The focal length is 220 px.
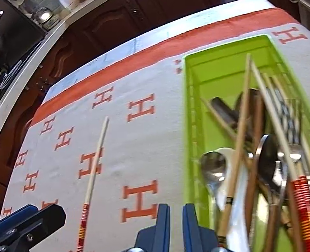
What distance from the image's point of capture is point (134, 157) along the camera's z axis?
278mm

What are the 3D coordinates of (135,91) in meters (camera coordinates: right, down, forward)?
(-0.034, -0.058, 0.371)

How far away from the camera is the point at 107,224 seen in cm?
23.3

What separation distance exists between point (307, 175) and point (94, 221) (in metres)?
0.24

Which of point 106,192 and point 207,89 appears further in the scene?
point 207,89

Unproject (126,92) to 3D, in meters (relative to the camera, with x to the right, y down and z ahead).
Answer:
(-0.049, -0.058, 0.381)

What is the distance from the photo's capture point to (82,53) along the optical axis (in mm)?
1043

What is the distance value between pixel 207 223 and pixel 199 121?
0.379 ft

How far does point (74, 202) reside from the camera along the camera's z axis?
283mm

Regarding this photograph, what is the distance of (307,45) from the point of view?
0.25 meters

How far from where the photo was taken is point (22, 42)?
35.41 inches

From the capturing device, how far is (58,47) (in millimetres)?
884

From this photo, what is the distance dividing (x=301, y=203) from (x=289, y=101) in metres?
0.11

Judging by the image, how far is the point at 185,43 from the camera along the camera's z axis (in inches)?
15.66

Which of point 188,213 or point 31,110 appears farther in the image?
point 31,110

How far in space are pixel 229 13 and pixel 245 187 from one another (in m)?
0.40

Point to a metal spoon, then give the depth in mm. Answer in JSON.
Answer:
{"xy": [214, 167], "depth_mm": 195}

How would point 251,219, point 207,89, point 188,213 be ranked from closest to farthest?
point 188,213 < point 251,219 < point 207,89
